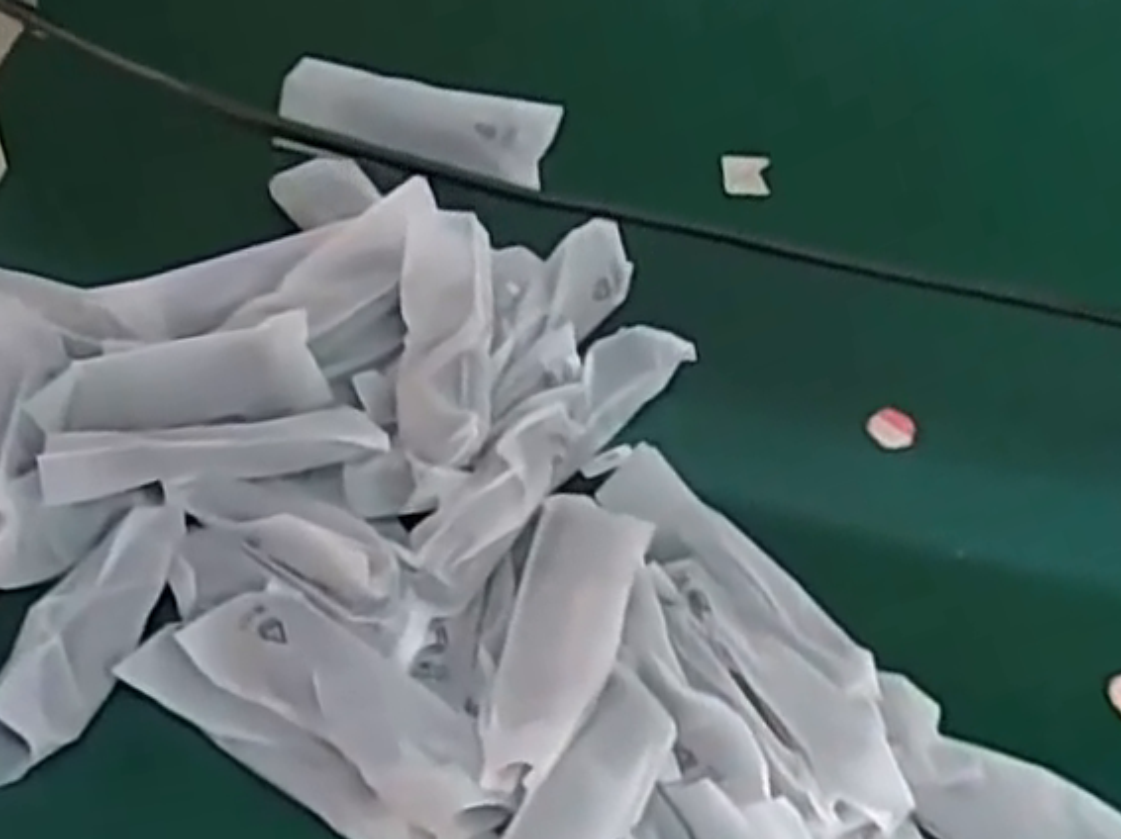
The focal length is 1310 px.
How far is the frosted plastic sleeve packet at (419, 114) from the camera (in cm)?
78.0
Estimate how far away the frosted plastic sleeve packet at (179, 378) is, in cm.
63.4
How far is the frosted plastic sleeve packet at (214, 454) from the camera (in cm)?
60.9
